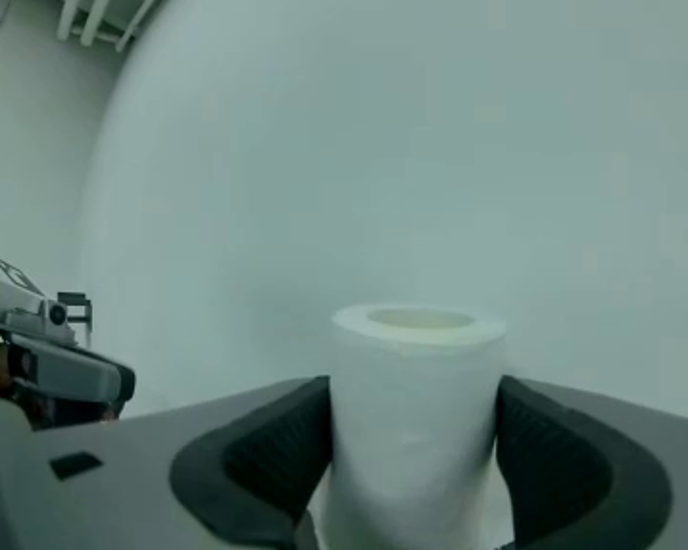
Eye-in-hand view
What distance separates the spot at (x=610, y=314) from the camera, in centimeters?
9.4cm

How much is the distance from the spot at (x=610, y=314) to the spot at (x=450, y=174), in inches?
4.2in

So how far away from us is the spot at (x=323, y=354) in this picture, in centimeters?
19.4cm

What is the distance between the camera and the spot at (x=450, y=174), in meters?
0.143m

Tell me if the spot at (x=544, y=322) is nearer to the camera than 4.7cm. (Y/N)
N

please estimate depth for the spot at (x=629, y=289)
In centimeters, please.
8.8cm

